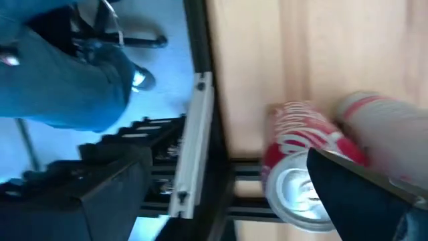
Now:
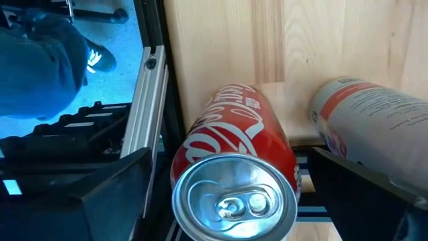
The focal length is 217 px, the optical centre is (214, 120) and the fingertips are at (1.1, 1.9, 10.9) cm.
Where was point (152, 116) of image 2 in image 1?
[202, 128]
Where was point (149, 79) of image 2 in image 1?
[199, 99]
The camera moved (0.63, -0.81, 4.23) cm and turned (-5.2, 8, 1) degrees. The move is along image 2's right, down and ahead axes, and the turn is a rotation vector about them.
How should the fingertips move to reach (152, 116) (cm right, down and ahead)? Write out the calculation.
Match in image 1: (202, 128)
Lens distortion: small
Corrected for the turn = (202, 128) rotated by (5.2, -8, -1) degrees = (171, 109)
Shift in x = 171 − 152 = 19 px
Pixels from centre = 171 − 214 = -43 px
Depth = (focal length × move right − pixels from centre × move ahead) / shift = (217 × 0.63 − (-43) × 4.23) / 19 = (136.71 − (-181.89)) / 19 = 318.6 / 19 = 16.8 cm
Right of the camera = (x − centre x) × depth / focal length = (152 − 214) × 16.8 / 217 = -4.8 cm
Down from the camera = (y − centre y) × depth / focal length = (116 − 120) × 16.8 / 217 = -0.3 cm
Offset = (right, down, depth) − fingertips = (-4.8, -0.3, 16.8) − (1.1, 1.9, 10.9) = (-5.9, -2.2, 5.9) cm
Between the fingers? no
